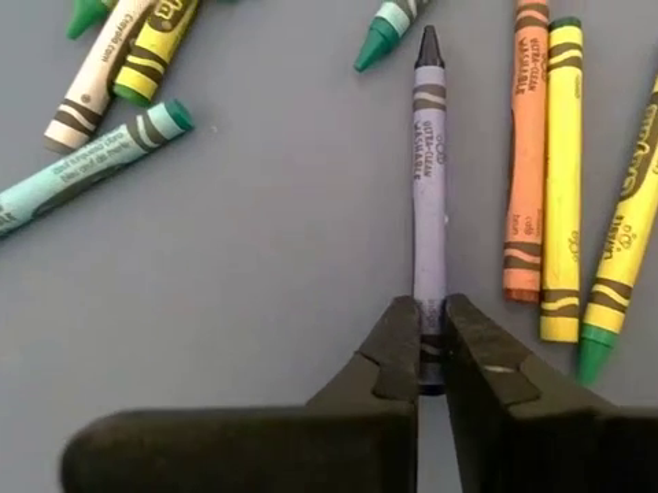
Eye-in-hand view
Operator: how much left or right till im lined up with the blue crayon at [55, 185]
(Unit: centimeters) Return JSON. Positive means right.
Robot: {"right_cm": -9.8}
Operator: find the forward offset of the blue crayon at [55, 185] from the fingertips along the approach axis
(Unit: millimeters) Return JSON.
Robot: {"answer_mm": 17}
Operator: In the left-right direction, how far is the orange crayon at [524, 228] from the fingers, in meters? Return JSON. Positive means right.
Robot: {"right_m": 0.021}
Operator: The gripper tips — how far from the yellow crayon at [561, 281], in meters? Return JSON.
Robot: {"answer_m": 0.031}
